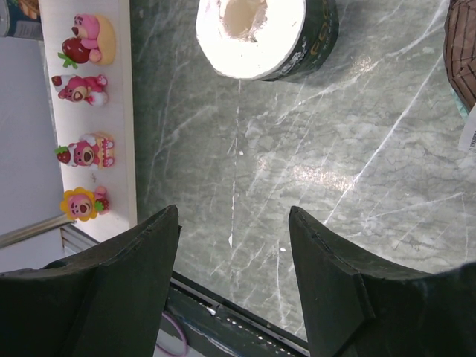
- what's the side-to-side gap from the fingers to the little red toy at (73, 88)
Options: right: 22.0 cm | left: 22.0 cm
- left: 22.0 cm
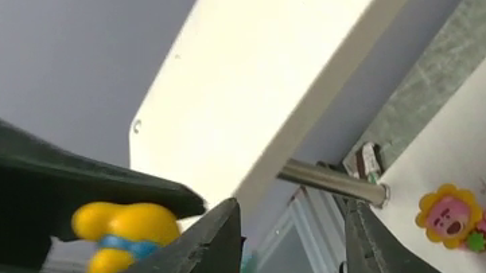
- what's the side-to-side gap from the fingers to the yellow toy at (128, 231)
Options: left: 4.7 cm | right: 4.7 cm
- left: 4.7 cm
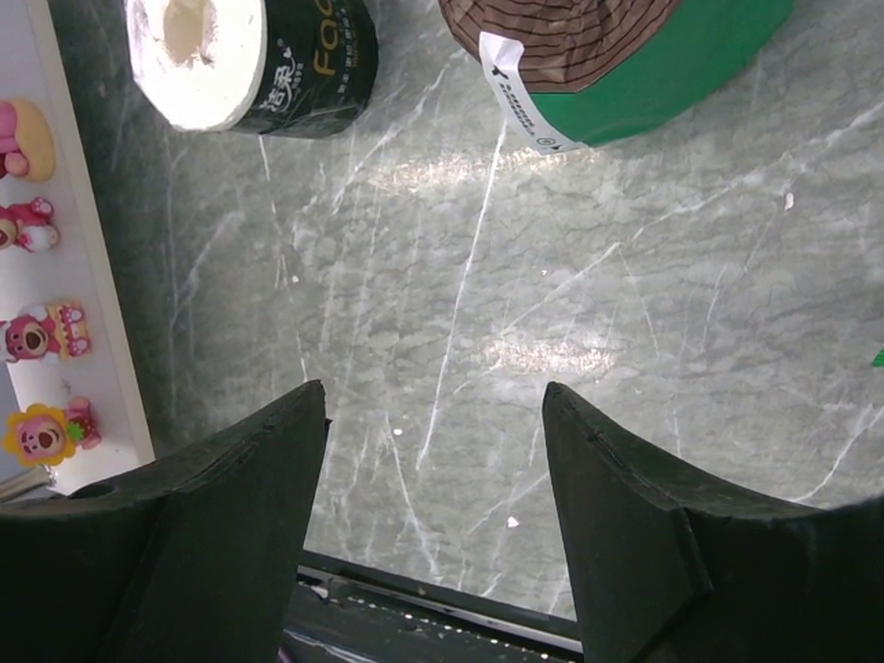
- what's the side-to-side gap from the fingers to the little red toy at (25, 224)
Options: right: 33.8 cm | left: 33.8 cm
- left: 33.8 cm
